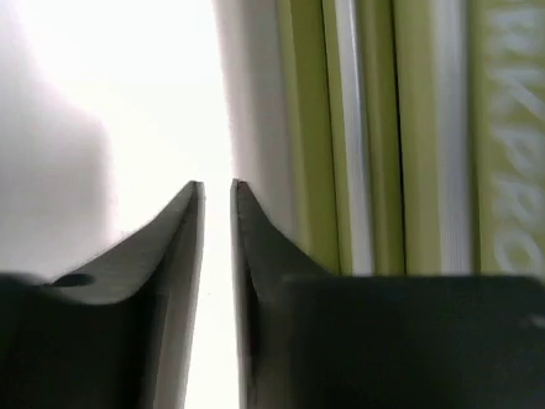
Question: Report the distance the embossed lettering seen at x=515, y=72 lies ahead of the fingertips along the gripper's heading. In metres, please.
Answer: It's 0.020 m.

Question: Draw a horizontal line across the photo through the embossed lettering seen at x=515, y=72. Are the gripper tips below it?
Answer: Yes.

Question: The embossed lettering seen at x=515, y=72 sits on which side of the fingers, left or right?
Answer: The embossed lettering seen at x=515, y=72? right.

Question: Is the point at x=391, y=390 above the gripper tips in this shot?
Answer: No.

